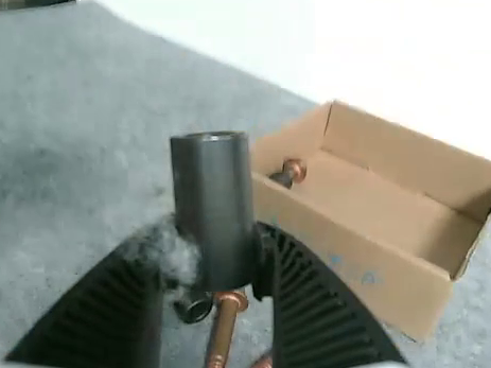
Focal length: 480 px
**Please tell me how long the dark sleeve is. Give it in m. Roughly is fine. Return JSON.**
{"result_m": 0.04}

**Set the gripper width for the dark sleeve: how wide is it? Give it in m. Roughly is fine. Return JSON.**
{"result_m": 0.02}

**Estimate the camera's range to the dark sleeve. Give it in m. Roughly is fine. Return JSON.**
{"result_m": 0.11}

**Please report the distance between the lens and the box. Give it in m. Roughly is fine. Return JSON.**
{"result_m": 0.37}

